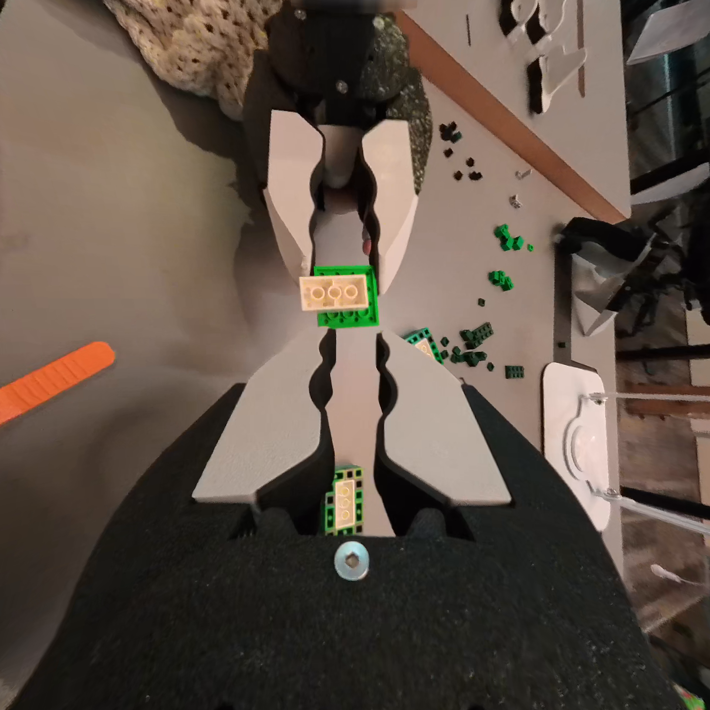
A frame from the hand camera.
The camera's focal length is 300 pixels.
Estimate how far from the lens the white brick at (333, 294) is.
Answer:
146 mm.
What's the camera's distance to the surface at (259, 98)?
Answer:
149 mm.
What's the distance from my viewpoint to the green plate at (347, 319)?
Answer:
155 mm.
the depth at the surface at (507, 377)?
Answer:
359 mm.
